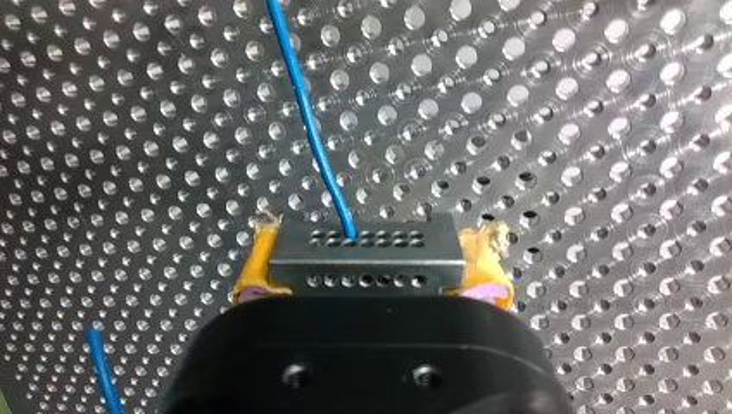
The camera sees the point at (584,232) at a depth of 24.7cm.
The camera sees the point at (144,49) at a depth of 27.0cm.
The camera sees the point at (358,135) at a depth of 25.8cm.
The camera sees the point at (18,335) at a depth of 40.6cm.
